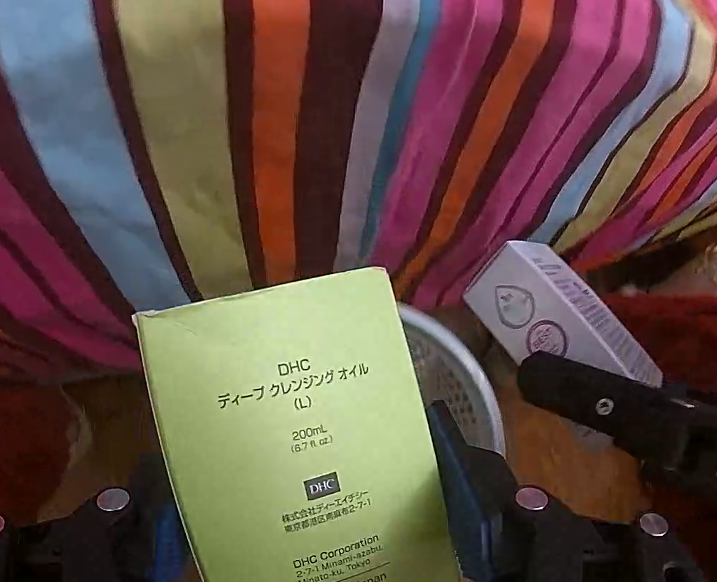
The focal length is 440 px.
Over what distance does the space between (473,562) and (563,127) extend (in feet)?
0.672

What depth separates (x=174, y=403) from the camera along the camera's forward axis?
73 millimetres

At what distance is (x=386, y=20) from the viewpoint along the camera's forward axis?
4.79 inches

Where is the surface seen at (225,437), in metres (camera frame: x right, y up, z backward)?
(-0.024, -0.026, -0.073)

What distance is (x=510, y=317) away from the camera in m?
0.153

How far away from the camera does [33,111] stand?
0.100 metres

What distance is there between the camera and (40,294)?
6.94 inches

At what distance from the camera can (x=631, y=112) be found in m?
0.197

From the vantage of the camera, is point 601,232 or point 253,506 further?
point 601,232

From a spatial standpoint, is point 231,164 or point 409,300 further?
point 409,300

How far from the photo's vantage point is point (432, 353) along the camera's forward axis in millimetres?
351

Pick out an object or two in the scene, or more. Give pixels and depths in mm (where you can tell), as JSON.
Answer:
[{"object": "striped cover", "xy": [251, 63], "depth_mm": 122}, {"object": "white mesh waste basket", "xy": [454, 376]}, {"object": "green DHC carton", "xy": [301, 462], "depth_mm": 76}]

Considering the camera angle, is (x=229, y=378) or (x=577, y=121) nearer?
(x=229, y=378)

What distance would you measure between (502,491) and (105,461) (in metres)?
0.523

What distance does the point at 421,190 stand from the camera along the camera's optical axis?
213 millimetres

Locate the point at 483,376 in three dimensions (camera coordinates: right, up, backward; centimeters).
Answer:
(10.0, -6.7, -33.5)

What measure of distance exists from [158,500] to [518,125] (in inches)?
7.95

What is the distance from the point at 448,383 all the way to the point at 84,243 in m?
0.294
